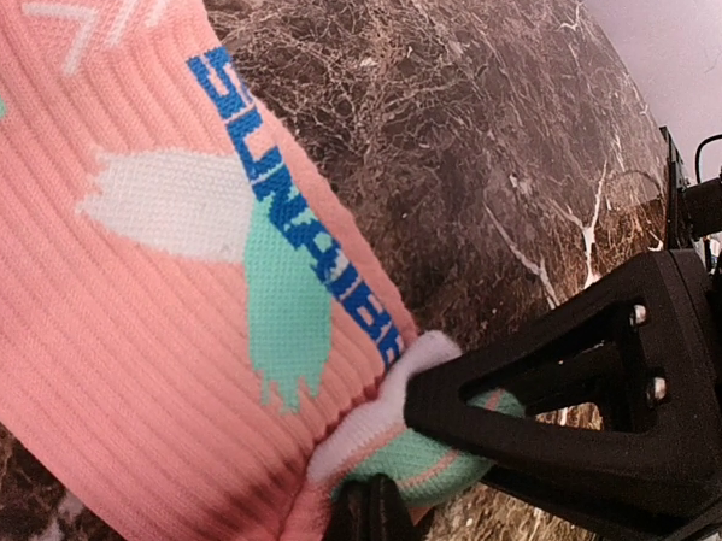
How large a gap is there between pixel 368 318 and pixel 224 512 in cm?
6.0

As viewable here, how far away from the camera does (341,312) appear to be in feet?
0.337

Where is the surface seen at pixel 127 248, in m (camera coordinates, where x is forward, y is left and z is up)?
(0.077, 0.048, 0.005)

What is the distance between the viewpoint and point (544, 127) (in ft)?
0.732

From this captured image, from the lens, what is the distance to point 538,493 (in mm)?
82

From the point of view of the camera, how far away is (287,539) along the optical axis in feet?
0.273

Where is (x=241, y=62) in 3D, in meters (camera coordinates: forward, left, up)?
(0.119, 0.038, 0.068)

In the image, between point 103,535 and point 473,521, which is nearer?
point 103,535

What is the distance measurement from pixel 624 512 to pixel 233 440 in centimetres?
8.8

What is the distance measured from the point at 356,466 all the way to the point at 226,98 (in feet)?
0.299

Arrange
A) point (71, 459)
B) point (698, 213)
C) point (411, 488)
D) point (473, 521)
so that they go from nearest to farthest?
point (71, 459) < point (411, 488) < point (473, 521) < point (698, 213)

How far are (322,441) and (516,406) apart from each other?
53 millimetres

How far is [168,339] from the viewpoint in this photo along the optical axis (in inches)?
3.12

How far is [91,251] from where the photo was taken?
0.236 ft

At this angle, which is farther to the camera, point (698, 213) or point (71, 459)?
point (698, 213)

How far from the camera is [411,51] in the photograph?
168mm

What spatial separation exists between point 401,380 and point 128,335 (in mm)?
67

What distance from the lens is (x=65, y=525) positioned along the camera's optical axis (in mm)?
65

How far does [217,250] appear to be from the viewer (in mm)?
87

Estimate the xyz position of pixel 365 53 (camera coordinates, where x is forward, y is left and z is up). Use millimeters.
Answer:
(151, -2, 87)

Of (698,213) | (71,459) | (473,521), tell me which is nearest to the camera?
(71,459)

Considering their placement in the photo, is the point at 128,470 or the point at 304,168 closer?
the point at 128,470

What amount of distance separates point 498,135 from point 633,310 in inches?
5.03
